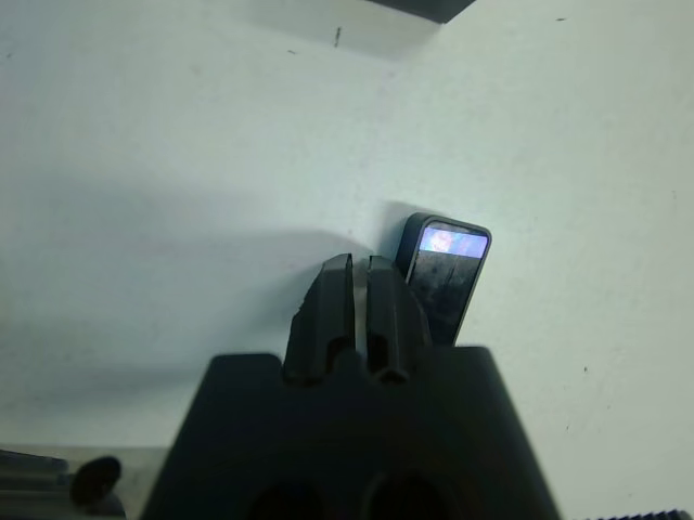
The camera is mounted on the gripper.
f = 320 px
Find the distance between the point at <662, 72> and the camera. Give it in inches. The camera is 4.9 inches from the point at <662, 72>.
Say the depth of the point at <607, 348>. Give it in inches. 6.5 inches, roughly.
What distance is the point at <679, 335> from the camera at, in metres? I'd say 0.177 metres.
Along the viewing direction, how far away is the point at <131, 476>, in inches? About 4.6 inches.
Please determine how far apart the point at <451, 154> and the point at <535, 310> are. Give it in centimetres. Around 8.1 centimetres.
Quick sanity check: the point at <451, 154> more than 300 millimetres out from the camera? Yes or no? no
